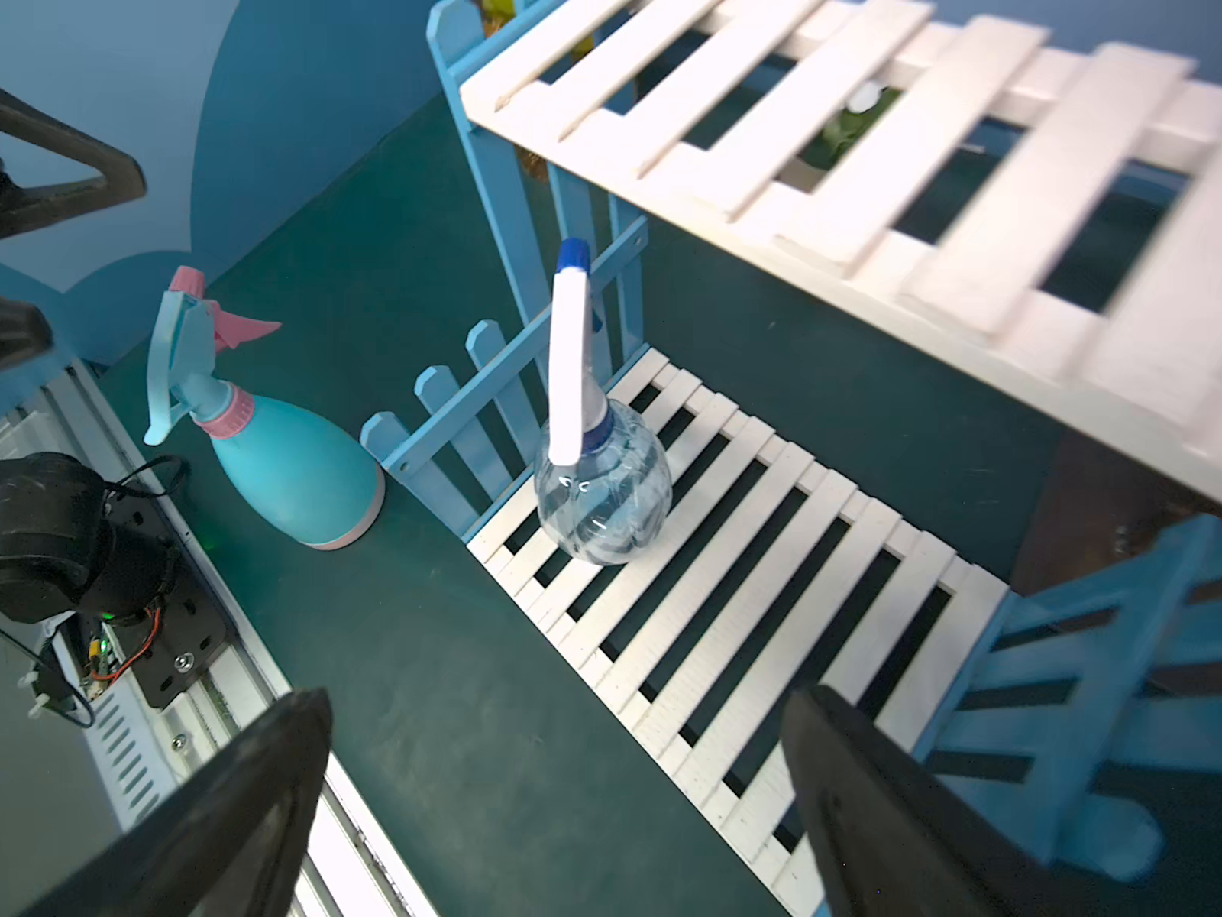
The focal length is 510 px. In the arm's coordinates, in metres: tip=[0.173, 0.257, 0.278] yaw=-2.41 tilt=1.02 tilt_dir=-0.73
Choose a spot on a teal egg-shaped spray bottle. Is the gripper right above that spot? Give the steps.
Teal egg-shaped spray bottle: at (299, 469)
Where the gripper would land: (623, 771)
Error right in the picture ≈ -0.205 m
Error up in the picture ≈ 0.164 m
Picture right, in the arm's axes = (cos(yaw), sin(yaw)) = (cos(-2.41), sin(-2.41)) = (-0.744, -0.668)
Picture up, in the arm's axes = (-sin(yaw), cos(yaw)) = (0.668, -0.744)
Move = error right · picture right + error up · picture up = -0.205 · (-0.744, -0.668) + 0.164 · (0.668, -0.744) = (0.262, 0.015) m
New position = tip + move = (0.173, 0.257) + (0.262, 0.015) = (0.435, 0.272) m
Distance to move = √(0.262² + 0.015²) = 0.262 m
Lined up (within 0.02 m)? 0.262 ≥ 0.02, so no
